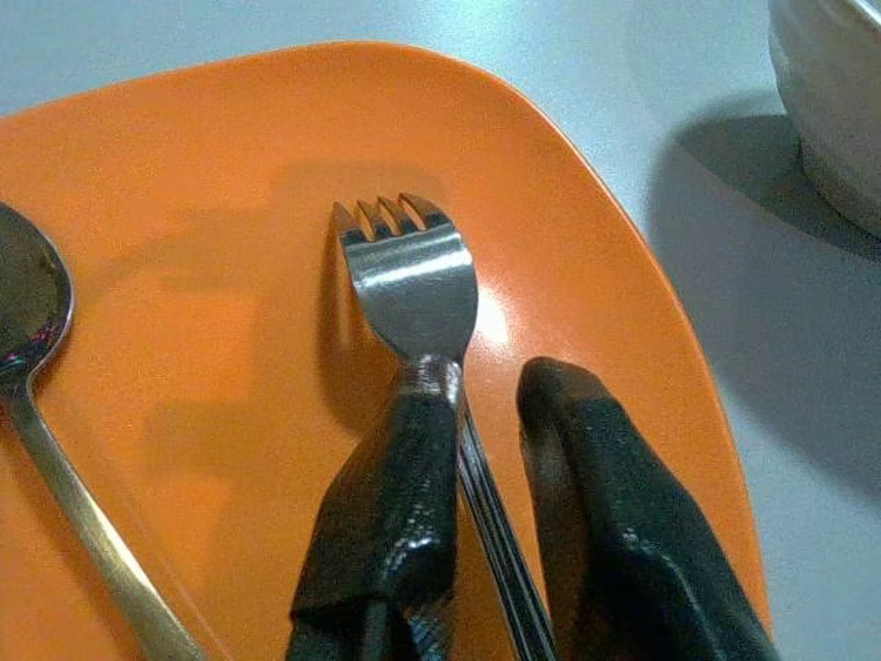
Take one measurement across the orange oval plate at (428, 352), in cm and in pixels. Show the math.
Real span ≈ 14.0 cm
Endpoints: (49, 423), (679, 306)
Span in pixels = √((679 - 49)² + (423 - 306)²) = 641 px
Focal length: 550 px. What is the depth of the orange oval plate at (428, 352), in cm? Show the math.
Distance = focal length × real span / span in pixels = 550 × 14.0 / 641 = 12.0 cm
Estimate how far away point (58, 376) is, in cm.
11.6
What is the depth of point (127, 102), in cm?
14.6
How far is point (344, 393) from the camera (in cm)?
12.1
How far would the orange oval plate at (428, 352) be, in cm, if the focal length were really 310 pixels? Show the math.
Distance = focal length × real span / span in pixels = 310 × 14.0 / 641 = 6.8 cm
